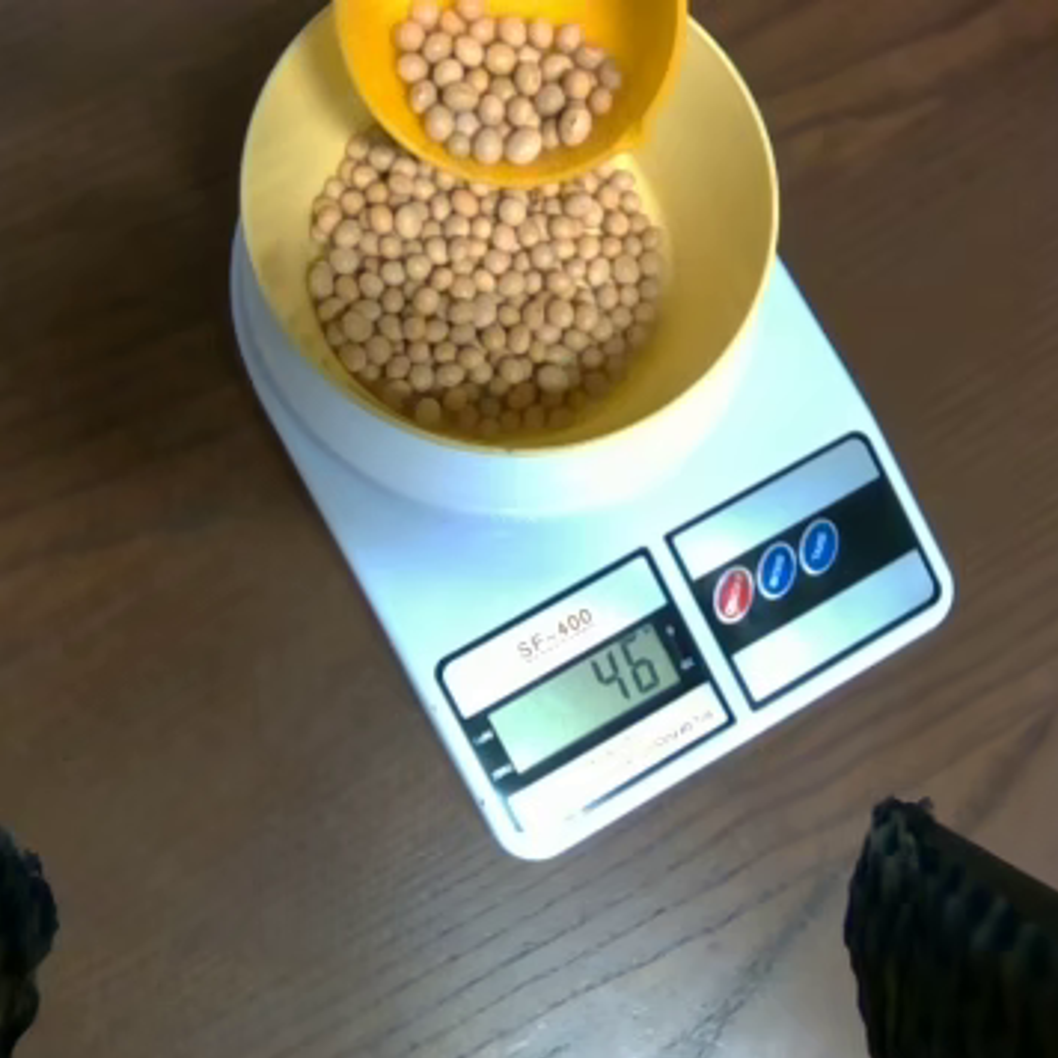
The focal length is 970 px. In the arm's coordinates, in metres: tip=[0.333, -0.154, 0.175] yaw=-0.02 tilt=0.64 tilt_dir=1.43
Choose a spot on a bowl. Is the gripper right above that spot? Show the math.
Bowl: at (289, 209)
Where the gripper would land: (390, 771)
Offset right in the image ≈ -0.028 m
Offset up in the image ≈ 0.133 m
Image right, in the arm's axes = (cos(yaw), sin(yaw)) = (cos(-0.02), sin(-0.02)) = (1.000, -0.020)
Image up, in the arm's axes = (-sin(yaw), cos(yaw)) = (0.020, 1.000)
Move = offset right · image right + offset up · image up = -0.028 · (1.000, -0.020) + 0.133 · (0.020, 1.000) = (-0.025, 0.134) m
New position = tip + move = (0.333, -0.154) + (-0.025, 0.134) = (0.308, -0.020) m
Length of the move = √((-0.025)² + 0.134²) = 0.136 m
Lined up (within 0.02 m)? 0.136 ≥ 0.02, so no
